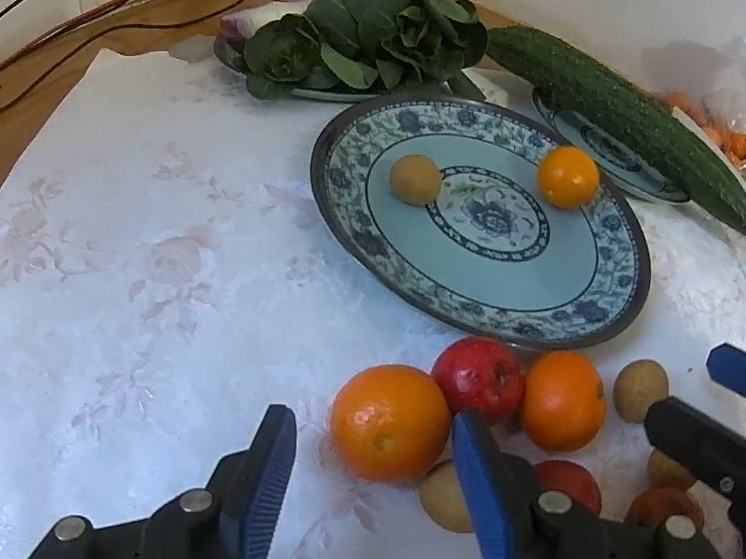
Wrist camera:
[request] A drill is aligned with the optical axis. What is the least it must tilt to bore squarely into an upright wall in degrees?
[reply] 51
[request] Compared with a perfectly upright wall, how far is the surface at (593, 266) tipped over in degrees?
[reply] 80
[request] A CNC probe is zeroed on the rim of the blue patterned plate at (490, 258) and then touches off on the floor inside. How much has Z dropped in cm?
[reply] 1.4
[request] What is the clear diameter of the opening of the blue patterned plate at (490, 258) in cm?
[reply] 16.4
